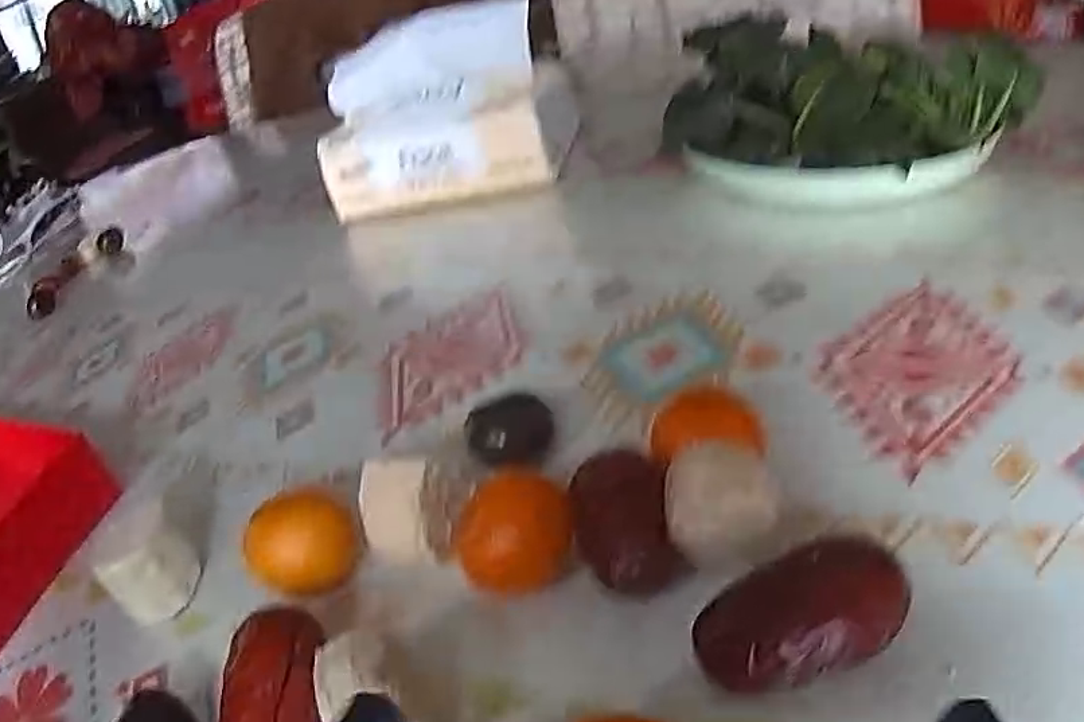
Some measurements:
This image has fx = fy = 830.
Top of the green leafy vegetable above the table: 6 cm
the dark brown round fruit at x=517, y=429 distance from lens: 25 cm
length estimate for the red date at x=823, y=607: 5 cm
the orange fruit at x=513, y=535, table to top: 3 cm
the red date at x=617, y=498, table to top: 3 cm
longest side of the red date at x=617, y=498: 4 cm
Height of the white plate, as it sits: 2 cm
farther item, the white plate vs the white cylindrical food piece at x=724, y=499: the white plate
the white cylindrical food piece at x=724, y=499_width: 3 cm
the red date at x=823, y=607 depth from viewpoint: 18 cm
